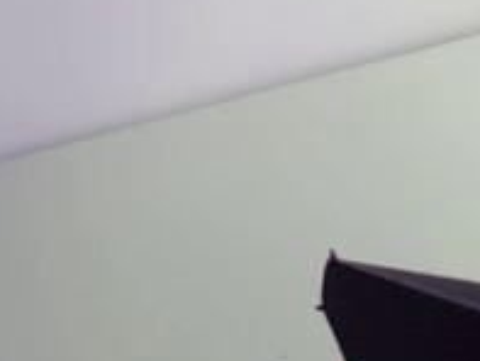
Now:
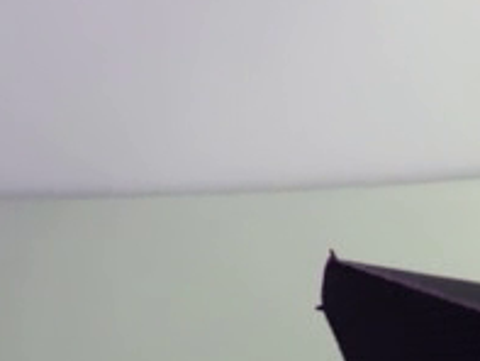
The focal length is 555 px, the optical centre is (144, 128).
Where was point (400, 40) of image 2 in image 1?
out of view
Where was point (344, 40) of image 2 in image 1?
out of view
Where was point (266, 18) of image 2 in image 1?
out of view
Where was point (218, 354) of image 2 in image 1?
[211, 306]
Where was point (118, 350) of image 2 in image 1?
[118, 321]
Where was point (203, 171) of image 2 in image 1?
[157, 95]
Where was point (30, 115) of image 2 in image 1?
out of view
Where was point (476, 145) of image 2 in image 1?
[424, 16]
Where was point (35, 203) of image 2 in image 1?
[1, 165]
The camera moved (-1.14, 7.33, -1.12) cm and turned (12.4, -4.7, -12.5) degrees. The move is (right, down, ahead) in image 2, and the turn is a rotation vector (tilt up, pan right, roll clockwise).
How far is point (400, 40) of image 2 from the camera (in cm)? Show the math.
Match in image 1: out of view, so can't triangulate
Estimated depth ~ 77.0 cm
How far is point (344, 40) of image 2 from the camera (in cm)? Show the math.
Match in image 1: out of view, so can't triangulate
Estimated depth ~ 76.9 cm
